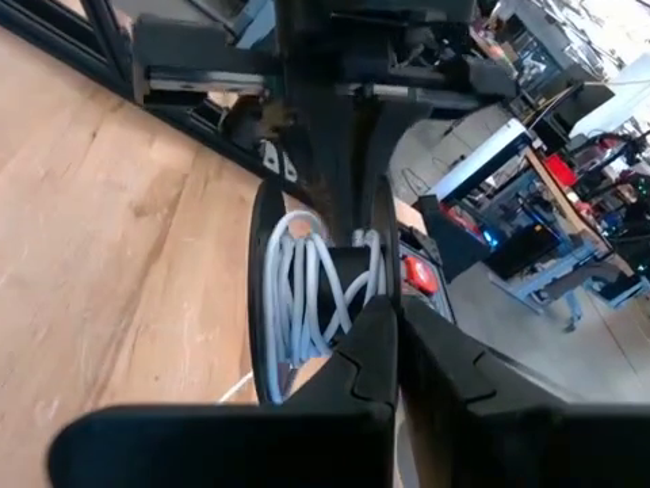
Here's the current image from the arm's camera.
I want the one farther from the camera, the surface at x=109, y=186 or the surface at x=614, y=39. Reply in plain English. Measured from the camera, the farther of the surface at x=109, y=186 and the surface at x=614, y=39 is the surface at x=614, y=39.
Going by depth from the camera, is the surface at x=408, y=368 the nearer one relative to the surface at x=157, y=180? Yes.
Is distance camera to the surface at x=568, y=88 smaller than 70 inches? No.
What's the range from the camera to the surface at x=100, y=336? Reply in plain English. Looking through the camera, the surface at x=100, y=336 is about 12.7 inches away.
